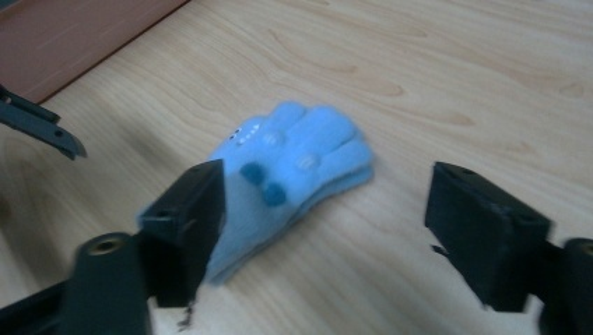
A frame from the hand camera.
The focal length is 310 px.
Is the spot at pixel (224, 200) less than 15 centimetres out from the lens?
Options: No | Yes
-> Yes
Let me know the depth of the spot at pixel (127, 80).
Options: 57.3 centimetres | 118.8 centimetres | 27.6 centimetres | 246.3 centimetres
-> 27.6 centimetres
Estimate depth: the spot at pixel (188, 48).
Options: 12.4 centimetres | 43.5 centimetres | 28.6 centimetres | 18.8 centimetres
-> 28.6 centimetres
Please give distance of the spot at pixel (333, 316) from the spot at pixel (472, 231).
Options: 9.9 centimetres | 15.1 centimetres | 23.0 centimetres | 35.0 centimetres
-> 9.9 centimetres
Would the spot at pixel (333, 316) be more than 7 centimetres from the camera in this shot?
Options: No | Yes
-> Yes
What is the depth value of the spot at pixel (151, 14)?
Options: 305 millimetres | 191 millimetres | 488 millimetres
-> 305 millimetres
